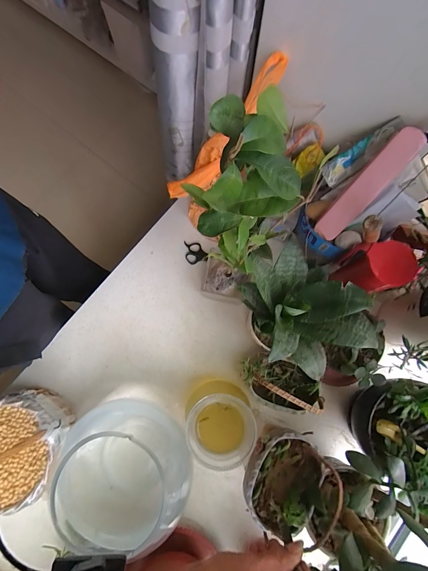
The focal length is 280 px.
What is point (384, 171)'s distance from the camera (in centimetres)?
46.2

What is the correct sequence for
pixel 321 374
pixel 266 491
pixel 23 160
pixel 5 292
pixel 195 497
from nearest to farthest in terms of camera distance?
pixel 5 292, pixel 266 491, pixel 321 374, pixel 195 497, pixel 23 160

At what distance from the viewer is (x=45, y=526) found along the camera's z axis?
53.7 centimetres

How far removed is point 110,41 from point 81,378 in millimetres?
1738

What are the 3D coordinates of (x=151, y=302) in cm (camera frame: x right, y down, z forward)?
(-14.6, 4.2, 65.0)

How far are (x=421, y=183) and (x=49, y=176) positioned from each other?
1545 mm

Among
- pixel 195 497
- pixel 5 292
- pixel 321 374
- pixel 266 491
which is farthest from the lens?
pixel 195 497

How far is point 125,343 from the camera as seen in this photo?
630mm

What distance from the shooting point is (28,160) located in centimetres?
136.9

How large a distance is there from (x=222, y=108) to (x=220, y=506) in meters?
0.674

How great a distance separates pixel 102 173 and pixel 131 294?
110.2 centimetres

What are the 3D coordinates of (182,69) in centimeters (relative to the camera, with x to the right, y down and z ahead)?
(-6.1, -40.8, 54.1)

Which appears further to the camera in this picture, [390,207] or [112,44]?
[112,44]

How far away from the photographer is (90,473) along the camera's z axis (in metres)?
0.526

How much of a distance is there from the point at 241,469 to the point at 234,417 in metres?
0.185

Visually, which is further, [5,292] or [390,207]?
[390,207]

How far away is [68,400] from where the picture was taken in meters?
0.588

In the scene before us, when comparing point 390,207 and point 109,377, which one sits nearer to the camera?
point 390,207

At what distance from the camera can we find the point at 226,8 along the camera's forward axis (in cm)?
44.2

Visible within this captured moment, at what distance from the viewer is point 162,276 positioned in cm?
66.6

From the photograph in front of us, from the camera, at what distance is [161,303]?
649mm

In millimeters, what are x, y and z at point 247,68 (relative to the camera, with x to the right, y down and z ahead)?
(64, -421, 560)

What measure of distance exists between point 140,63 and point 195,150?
3.372ft
